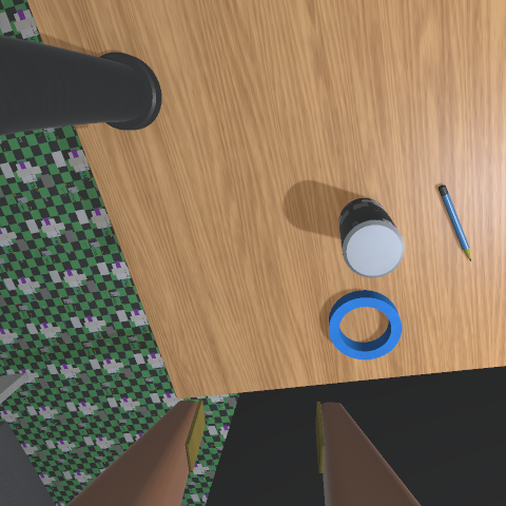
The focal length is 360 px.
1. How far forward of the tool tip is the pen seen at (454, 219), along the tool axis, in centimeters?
The pen seen at (454, 219): 36.4 centimeters.
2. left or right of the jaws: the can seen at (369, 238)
Right, judging by the image.
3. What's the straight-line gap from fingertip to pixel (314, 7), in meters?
About 0.448 meters straight-line.
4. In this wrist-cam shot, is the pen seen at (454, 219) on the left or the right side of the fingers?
Looks like right.
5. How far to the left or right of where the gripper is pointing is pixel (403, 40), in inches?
About 5.5 inches to the right.
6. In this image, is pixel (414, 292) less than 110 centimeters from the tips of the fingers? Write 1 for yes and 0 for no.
1
